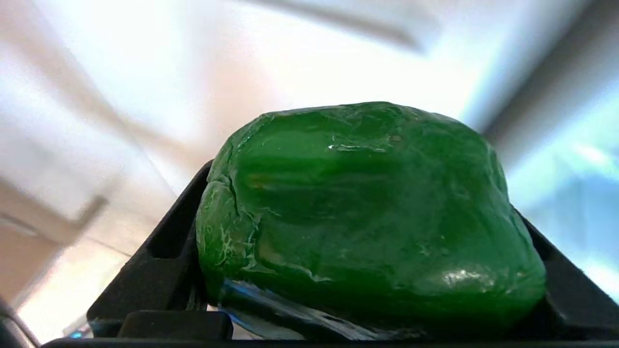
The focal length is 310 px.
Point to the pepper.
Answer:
(368, 208)

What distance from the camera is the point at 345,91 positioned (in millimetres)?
331

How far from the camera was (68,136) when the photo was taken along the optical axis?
0.584 m

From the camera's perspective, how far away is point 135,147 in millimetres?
557
